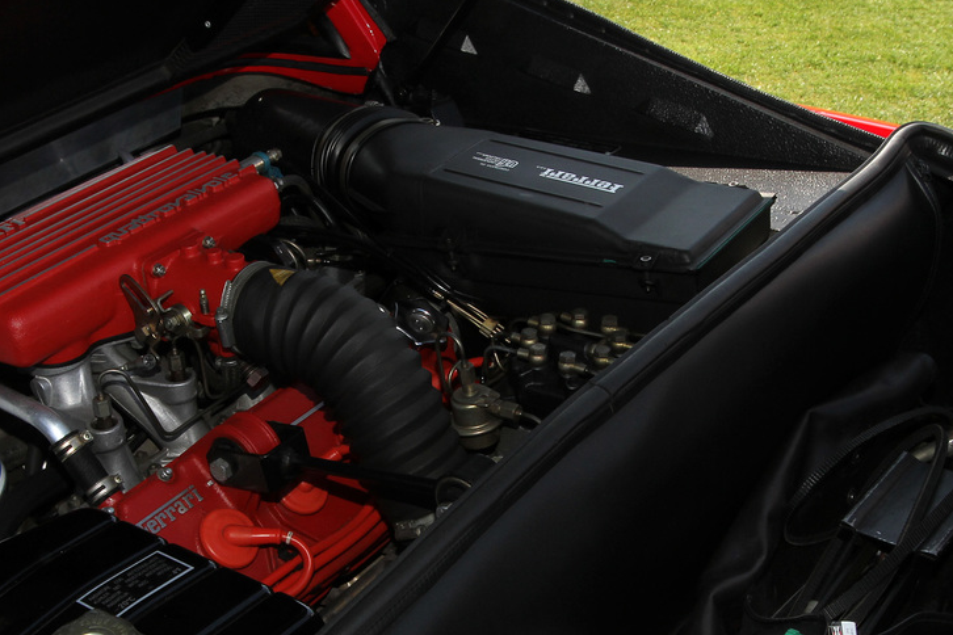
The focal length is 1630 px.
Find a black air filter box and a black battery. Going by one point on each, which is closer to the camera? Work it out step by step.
Black air filter box: at (513, 206), depth ~ 147.6 cm
Black battery: at (114, 580), depth ~ 114.3 cm
Comparison: 114.3 < 147.6
Answer: black battery
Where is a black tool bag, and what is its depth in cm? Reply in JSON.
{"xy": [856, 560], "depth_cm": 130.8}
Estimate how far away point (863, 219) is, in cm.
137.3
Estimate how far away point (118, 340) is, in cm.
143.4
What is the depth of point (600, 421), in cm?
113.4
